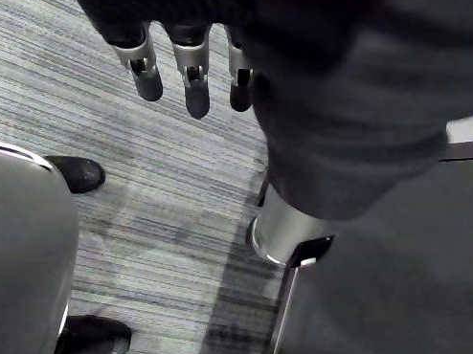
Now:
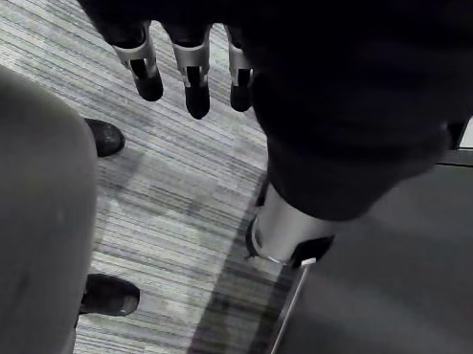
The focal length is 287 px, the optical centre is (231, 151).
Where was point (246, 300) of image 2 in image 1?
[245, 329]
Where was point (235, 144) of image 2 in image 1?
[216, 168]
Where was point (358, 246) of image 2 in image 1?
[335, 254]
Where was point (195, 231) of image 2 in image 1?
[185, 259]
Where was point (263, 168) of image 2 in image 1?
[248, 189]
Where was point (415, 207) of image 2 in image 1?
[380, 207]
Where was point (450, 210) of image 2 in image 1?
[411, 205]
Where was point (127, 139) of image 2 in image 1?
[108, 172]
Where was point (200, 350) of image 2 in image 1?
out of view
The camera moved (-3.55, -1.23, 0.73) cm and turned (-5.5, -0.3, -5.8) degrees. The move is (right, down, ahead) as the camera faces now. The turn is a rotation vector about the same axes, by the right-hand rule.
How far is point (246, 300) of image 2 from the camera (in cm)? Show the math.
Match in image 1: (245, 329)
Lens distortion: small
Without the rotation = (245, 329) rotated by (5.5, 0.3, 5.8) degrees = (230, 293)
Parallax in x = 230 - 246 = -16 px
Pixels from centre = 230 - 231 = -1 px
Depth = (focal length · move right - pixels from centre · move ahead) / parallax = (287 · (-3.55) - (-1) · 0.73) / (-16) = (-1018.85 - (-0.73)) / (-16) = -1018.12 / (-16) = 63.6 cm
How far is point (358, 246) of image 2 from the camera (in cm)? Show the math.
Match in image 1: (335, 254)
Lens distortion: small
Without the rotation = (335, 254) rotated by (5.5, 0.3, 5.8) degrees = (324, 234)
Parallax in x = 324 - 358 = -34 px
Pixels from centre = 324 - 231 = 93 px
Depth = (focal length · move right - pixels from centre · move ahead) / parallax = (287 · (-3.55) - 93 · 0.73) / (-34) = (-1018.85 - 67.89) / (-34) = -1086.74 / (-34) = 32.0 cm
